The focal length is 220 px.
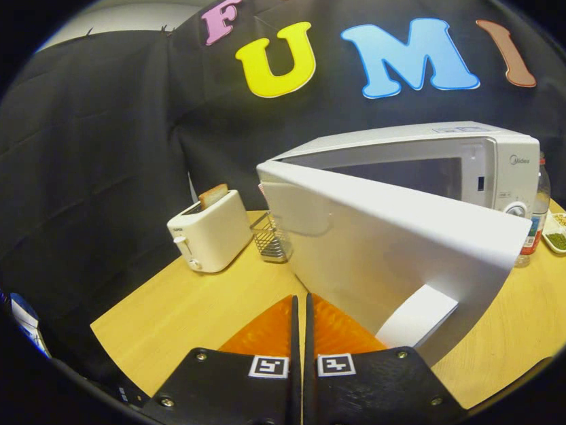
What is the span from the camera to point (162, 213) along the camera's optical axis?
2.793 feet

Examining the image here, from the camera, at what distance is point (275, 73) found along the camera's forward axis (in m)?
0.593

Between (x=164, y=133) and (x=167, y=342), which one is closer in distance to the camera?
(x=167, y=342)

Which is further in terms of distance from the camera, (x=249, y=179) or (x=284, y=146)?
(x=249, y=179)

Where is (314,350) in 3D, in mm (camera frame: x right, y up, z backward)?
(12, -70, -80)

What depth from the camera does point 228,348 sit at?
0.265 feet

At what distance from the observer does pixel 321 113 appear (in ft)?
1.952

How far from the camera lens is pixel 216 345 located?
0.917 feet

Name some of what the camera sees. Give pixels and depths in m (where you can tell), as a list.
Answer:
- worktop [188, 309]: 0.383 m
- bottle [536, 217]
- small wire basket [272, 238]
- white toaster [210, 230]: 0.470 m
- microwave door [392, 247]

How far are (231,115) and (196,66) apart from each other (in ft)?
1.227

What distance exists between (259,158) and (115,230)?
644mm

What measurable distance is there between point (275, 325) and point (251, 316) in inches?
10.46

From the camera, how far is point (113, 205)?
67.2 centimetres

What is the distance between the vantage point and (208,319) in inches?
13.58

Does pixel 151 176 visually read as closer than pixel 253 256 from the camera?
No

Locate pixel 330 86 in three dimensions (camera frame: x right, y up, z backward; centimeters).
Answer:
(12.9, 41.9, -53.8)

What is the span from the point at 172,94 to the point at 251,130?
1.679 ft

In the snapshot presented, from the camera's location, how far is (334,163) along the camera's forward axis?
0.280 m
